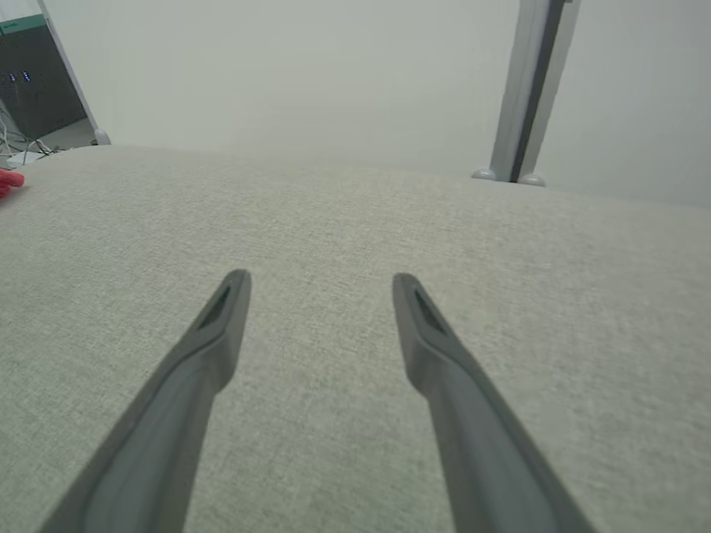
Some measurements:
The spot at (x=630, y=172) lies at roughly fifty-three centimetres from the camera.
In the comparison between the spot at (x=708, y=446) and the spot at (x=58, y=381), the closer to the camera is the spot at (x=708, y=446).
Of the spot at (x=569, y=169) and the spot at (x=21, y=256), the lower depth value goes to the spot at (x=21, y=256).
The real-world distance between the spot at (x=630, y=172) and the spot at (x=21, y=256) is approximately seventy-one centimetres.
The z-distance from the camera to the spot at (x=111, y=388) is sixteen centimetres.
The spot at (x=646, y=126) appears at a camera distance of forty-nine centimetres.
